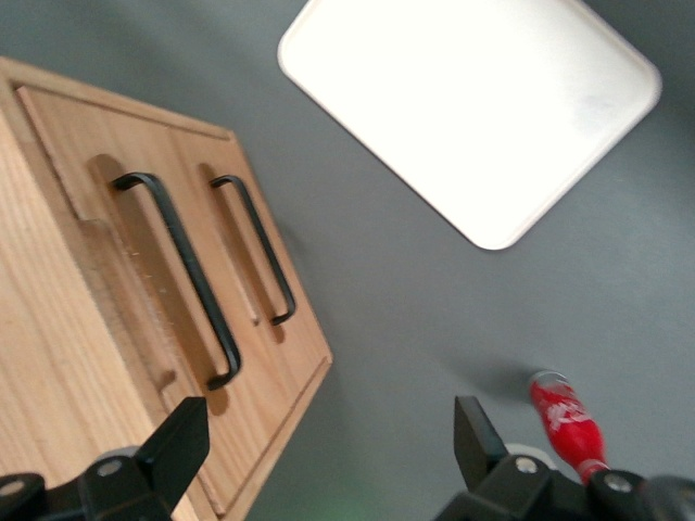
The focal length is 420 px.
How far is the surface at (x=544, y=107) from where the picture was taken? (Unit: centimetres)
48.7
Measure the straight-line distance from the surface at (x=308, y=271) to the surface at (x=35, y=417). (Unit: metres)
0.355
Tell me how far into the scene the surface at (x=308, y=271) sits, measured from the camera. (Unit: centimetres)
58.1
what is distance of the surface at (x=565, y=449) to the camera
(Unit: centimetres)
43.2
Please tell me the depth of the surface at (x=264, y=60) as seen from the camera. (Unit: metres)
0.534
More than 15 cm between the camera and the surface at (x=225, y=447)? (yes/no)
yes
